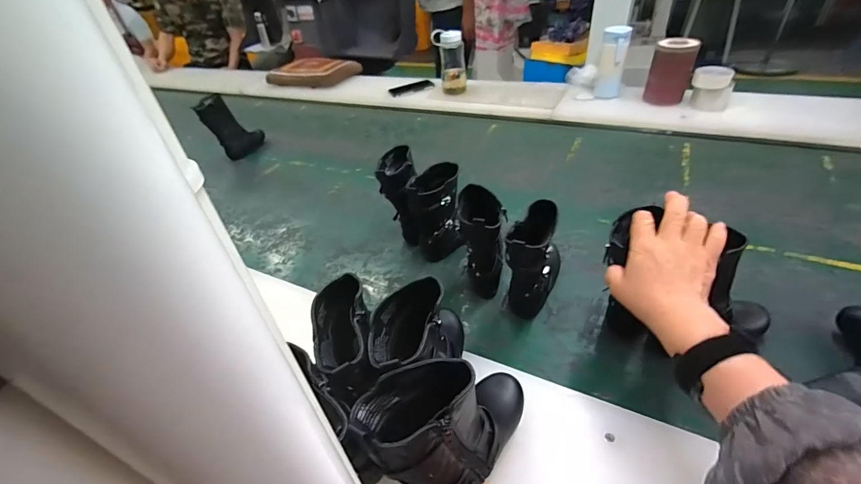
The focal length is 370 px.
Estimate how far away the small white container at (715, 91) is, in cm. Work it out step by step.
Opposite edges: (712, 65), (712, 111)
Physical size ≈ 12.6 cm
Size in pixels = 111 - 65 = 46 px
Distance = focal length * physical size / size in pixels = 370 * 12.6 / 46 = 101.3 cm
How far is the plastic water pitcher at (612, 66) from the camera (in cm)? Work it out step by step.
Opposite edges: (619, 25), (605, 99)
Physical size ≈ 21.9 cm
Size in pixels = sqrt((619 - 605)^2 + (99 - 25)^2) = 75 px
Distance = focal length * physical size / size in pixels = 370 * 21.9 / 75 = 108.0 cm
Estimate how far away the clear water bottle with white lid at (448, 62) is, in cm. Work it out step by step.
Opposite edges: (445, 30), (457, 94)
Physical size ≈ 22.1 cm
Size in pixels = sqrt((457 - 445)^2 + (94 - 30)^2) = 65 px
Distance = focal length * physical size / size in pixels = 370 * 22.1 / 65 = 125.8 cm
